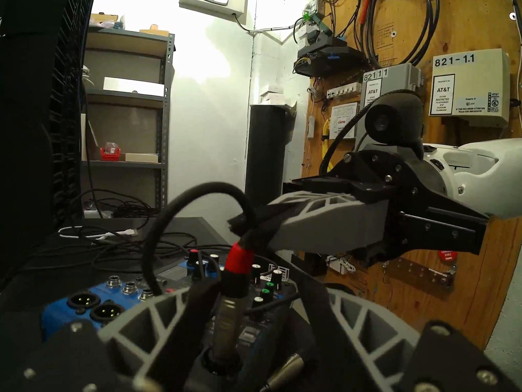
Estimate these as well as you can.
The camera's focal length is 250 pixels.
What would you say the width of the red collar @ column 237, row 258 is? Report lengths in millimetres. No need to be exact. Reply in plain English.
Around 12 mm, I'd say.

Which is the far one, the red collar @ column 237, row 258 or the blue mixer @ column 83, row 306? Reply in plain English.
The blue mixer is the farther one.

